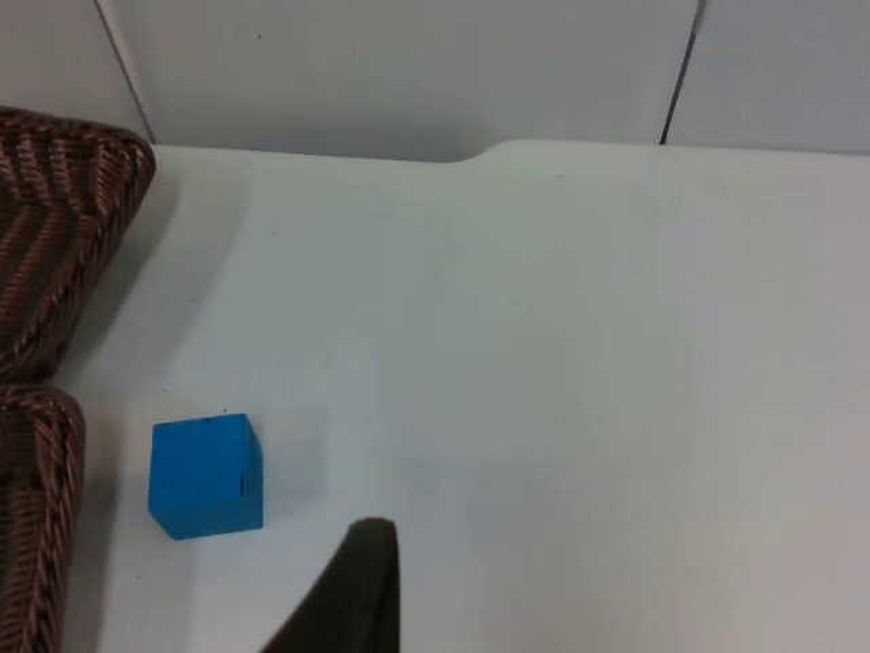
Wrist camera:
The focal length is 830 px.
The blue cube measures 2.5 inches across.
From the viewpoint of this photo, the blue cube is 17.4 inches away.
